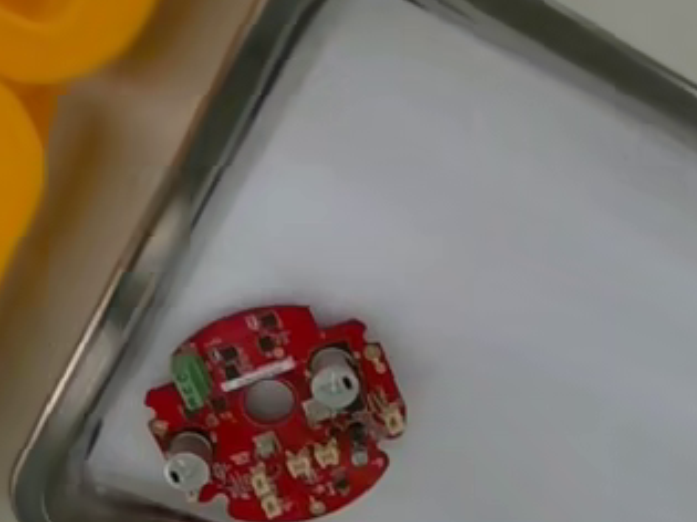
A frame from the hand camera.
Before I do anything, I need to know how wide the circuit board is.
0.088 m or so.

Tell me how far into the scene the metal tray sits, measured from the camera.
Approximately 0.317 m.

